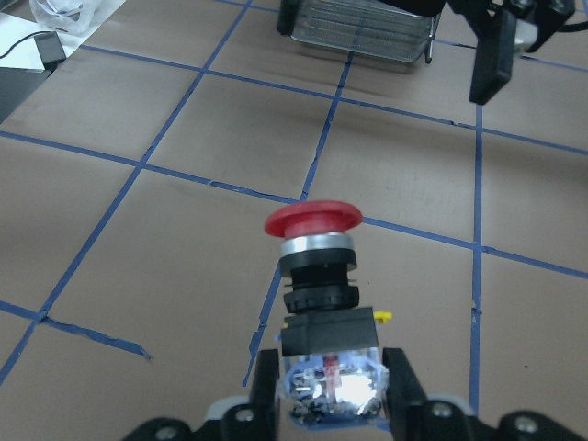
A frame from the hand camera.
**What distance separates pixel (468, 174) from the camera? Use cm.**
63.8 centimetres.

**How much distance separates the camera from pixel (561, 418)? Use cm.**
44.1 centimetres.

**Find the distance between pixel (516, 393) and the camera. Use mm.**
453 millimetres.

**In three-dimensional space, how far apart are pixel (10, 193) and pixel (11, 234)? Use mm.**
70 millimetres.

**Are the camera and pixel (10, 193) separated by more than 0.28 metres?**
Yes.

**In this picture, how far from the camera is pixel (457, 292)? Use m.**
0.520 metres.

